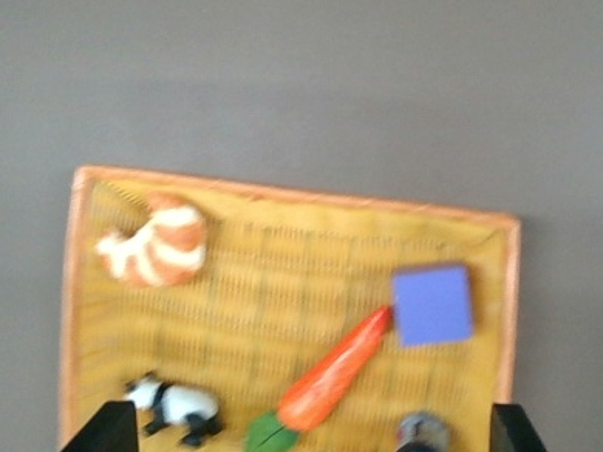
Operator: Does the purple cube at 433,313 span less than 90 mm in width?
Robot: Yes.
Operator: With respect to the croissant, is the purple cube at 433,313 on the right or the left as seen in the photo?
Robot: right
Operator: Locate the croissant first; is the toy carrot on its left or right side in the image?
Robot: right
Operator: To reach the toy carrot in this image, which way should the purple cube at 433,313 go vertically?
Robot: down
